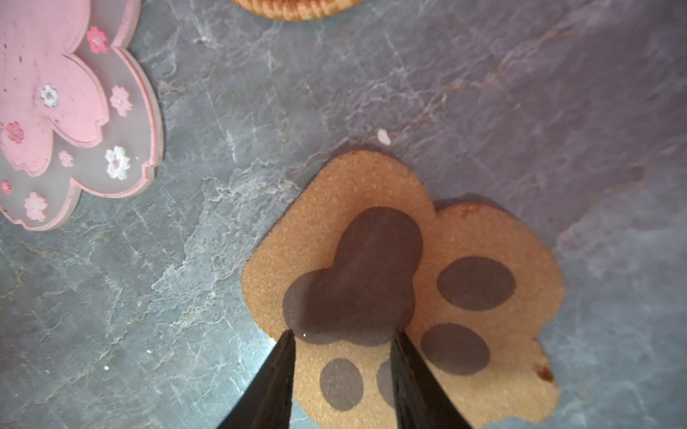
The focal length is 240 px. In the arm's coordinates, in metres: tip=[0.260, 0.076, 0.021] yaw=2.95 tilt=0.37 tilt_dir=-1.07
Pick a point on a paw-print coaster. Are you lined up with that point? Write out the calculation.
Paw-print coaster: at (363, 264)
Where the gripper would land: (340, 333)
Error right in the picture ~ 0.008 m
Error up in the picture ~ 0.030 m
Picture right, in the arm's axes = (cos(yaw), sin(yaw)) = (cos(2.95), sin(2.95)) = (-0.982, 0.190)
Picture up, in the arm's axes = (-sin(yaw), cos(yaw)) = (-0.190, -0.982)
Move = error right * picture right + error up * picture up = 0.008 * (-0.982, 0.190) + 0.030 * (-0.190, -0.982) = (-0.014, -0.028) m
Goal = tip + move = (0.260, 0.076) + (-0.014, -0.028) = (0.246, 0.048) m
Length of the move = sqrt((-0.014)**2 + (-0.028)**2) = 0.031 m
Lined up (within 0.02 m)? 0.031 >= 0.02, so no
